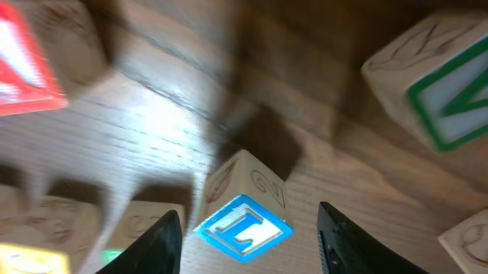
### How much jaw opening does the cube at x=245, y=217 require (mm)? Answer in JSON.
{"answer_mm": 42}

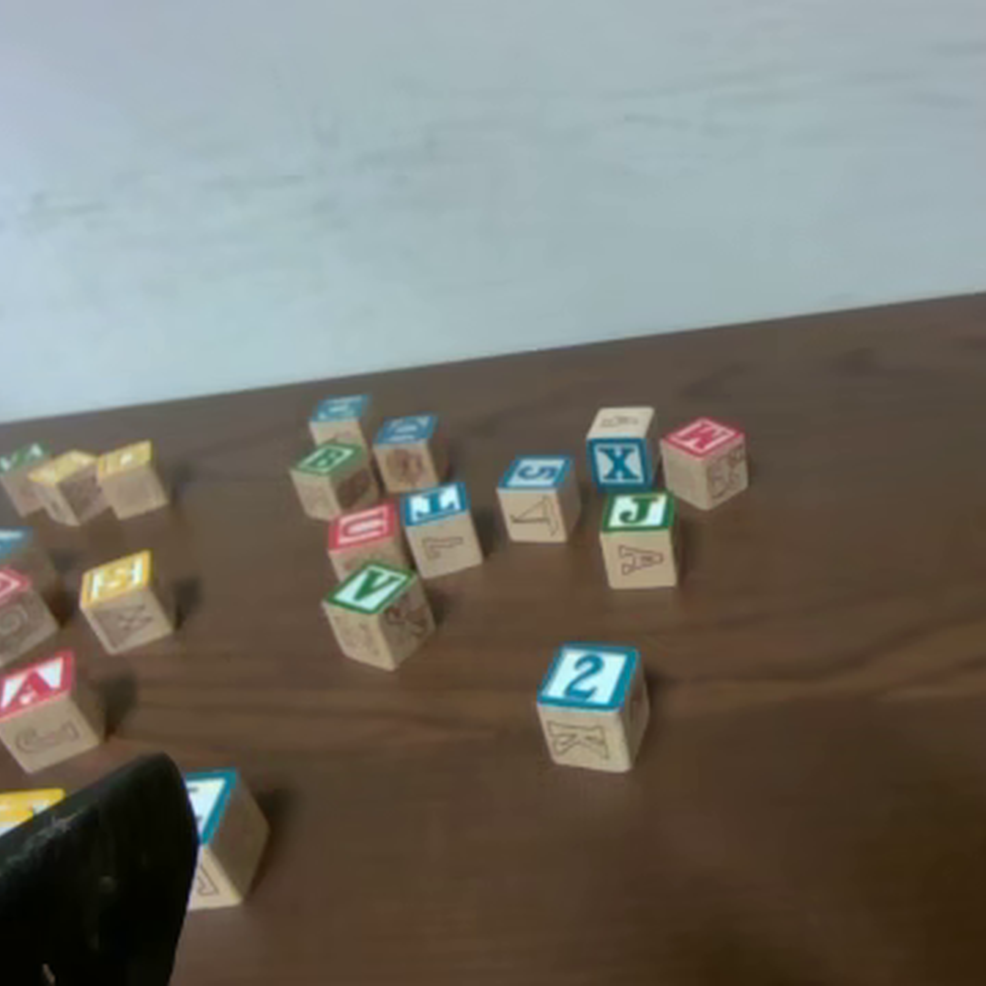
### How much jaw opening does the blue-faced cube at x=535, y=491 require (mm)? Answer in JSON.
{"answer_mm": 37}

